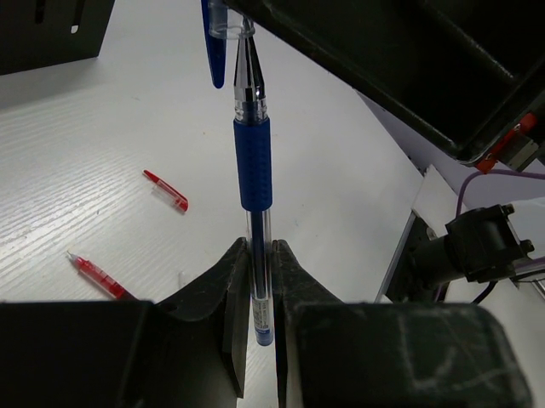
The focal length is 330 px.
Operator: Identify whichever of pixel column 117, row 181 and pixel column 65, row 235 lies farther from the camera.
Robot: Pixel column 117, row 181.
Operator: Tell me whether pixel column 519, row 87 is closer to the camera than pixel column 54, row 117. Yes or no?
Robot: Yes.
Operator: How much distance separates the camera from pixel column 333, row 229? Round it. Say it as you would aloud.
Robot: Forty-three centimetres.
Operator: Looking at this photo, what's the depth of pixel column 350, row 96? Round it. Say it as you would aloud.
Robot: Sixty-two centimetres.
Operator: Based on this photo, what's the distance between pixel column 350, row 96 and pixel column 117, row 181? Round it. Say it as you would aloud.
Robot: Forty-seven centimetres.
